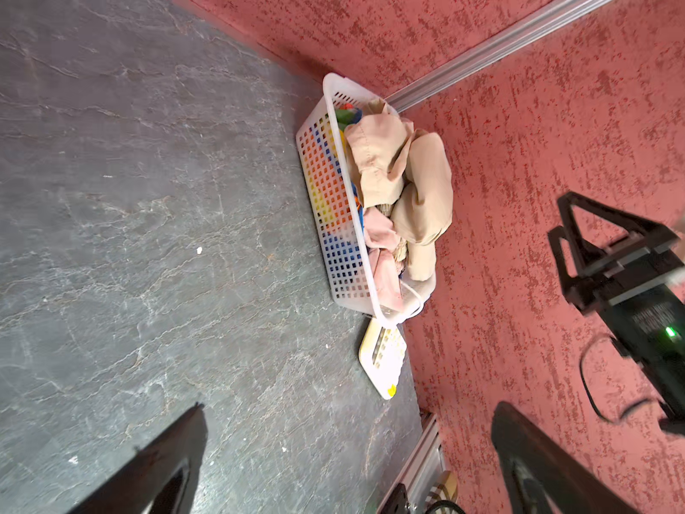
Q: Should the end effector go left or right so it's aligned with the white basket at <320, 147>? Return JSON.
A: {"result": "left"}
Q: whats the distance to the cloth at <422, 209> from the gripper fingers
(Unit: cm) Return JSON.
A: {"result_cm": 33.6}
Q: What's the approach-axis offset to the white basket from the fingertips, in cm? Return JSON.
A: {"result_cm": 38.1}
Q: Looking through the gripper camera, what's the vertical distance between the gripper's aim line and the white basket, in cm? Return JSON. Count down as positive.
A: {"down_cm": -3.1}
